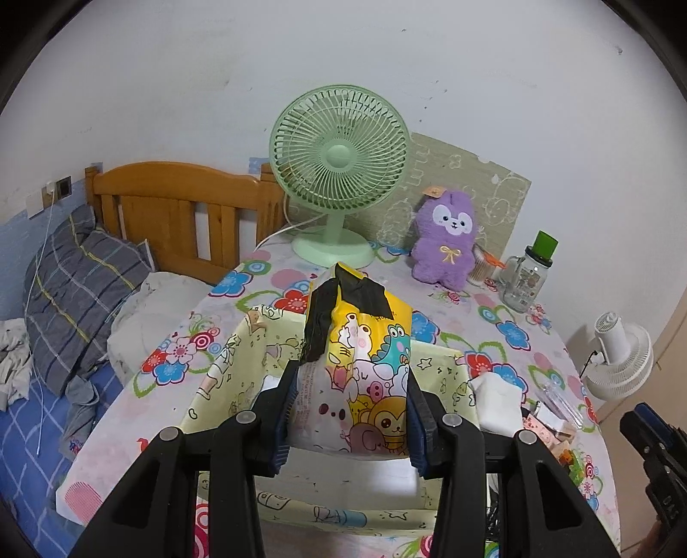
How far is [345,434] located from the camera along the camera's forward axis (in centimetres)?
8.1

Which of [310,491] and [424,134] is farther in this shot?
[424,134]

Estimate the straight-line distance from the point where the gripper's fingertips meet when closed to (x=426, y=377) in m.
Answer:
0.134

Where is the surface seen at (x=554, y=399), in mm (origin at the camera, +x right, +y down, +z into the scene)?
(317, 151, 287)

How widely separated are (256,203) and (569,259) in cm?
87.1

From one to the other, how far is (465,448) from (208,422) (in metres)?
0.152

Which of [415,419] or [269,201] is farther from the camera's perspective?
[269,201]

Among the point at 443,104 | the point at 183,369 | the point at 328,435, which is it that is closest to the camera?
the point at 328,435

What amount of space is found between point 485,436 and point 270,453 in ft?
0.227

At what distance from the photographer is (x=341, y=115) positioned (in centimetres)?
30.6

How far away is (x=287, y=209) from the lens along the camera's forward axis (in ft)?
2.039

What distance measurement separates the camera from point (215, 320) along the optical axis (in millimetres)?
325

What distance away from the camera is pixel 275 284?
41.9 centimetres

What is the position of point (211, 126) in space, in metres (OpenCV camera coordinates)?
(-0.353, -0.455, 0.518)

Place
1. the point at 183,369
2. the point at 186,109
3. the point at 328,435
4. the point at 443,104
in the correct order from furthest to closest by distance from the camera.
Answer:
the point at 186,109, the point at 443,104, the point at 183,369, the point at 328,435

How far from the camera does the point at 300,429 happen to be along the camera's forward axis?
81mm

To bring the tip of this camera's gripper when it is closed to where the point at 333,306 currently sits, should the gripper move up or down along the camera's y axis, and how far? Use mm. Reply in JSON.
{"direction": "up", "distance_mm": 32}

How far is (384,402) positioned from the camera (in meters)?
0.090

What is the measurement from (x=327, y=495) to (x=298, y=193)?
40.6 centimetres

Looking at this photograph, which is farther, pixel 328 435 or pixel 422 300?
pixel 422 300

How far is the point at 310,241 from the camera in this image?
0.522 metres

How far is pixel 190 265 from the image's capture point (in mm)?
747

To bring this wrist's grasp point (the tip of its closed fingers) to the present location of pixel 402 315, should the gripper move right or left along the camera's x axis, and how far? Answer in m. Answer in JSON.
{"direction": "right", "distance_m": 0.025}

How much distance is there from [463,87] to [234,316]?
0.639m

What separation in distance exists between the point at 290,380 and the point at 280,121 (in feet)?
1.246

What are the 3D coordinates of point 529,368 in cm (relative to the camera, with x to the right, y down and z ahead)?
(31.6, 11.8, 36.6)

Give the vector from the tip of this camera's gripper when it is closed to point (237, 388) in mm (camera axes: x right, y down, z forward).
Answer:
(-86, 35, 58)
